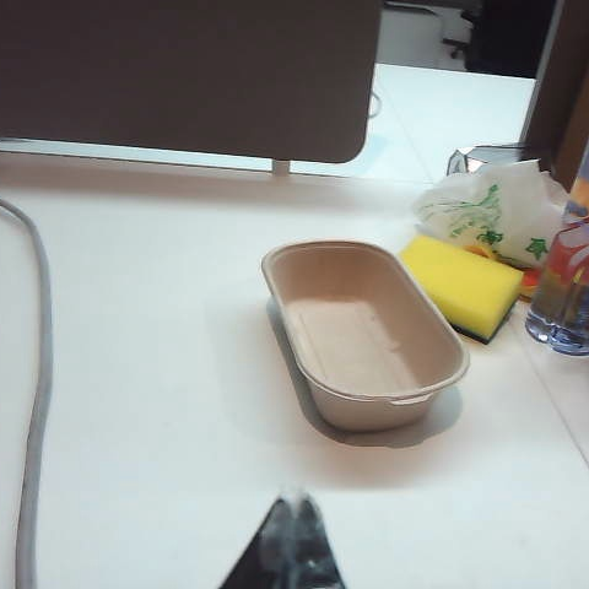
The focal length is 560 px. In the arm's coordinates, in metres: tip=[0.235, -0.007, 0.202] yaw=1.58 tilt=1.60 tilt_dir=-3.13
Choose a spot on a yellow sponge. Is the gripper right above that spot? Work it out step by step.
Yellow sponge: pixel (464, 286)
Spot straight below the gripper: below the picture
Gap right in the picture ≈ 0.108 m
Gap up in the picture ≈ 0.337 m
Picture right, in the arm's axes = (cos(yaw), sin(yaw)) = (cos(1.58), sin(1.58)) = (-0.009, 1.000)
Picture up, in the arm's axes = (-sin(yaw), cos(yaw)) = (-1.000, -0.009)
Move = gap right × picture right + gap up × picture up = 0.108 × (-0.009, 1.000) + 0.337 × (-1.000, -0.009) = (-0.338, 0.105) m
New position = tip + move = (0.235, -0.007) + (-0.338, 0.105) = (-0.103, 0.098) m
Distance to move = √((-0.338)² + 0.105²) = 0.354 m
Lined up (within 0.02 m)? 0.354 ≥ 0.02, so no
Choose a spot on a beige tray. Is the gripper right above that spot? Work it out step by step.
Beige tray: pixel (360, 333)
Spot straight below the gripper: below the picture
Gap right in the picture ≈ 0.025 m
Gap up in the picture ≈ 0.304 m
Picture right, in the arm's axes = (cos(yaw), sin(yaw)) = (cos(1.58), sin(1.58)) = (-0.009, 1.000)
Picture up, in the arm's axes = (-sin(yaw), cos(yaw)) = (-1.000, -0.009)
Move = gap right × picture right + gap up × picture up = 0.025 × (-0.009, 1.000) + 0.304 × (-1.000, -0.009) = (-0.304, 0.022) m
New position = tip + move = (0.235, -0.007) + (-0.304, 0.022) = (-0.069, 0.015) m
Distance to move = √((-0.304)² + 0.022²) = 0.305 m
Lined up (within 0.02 m)? 0.305 ≥ 0.02, so no
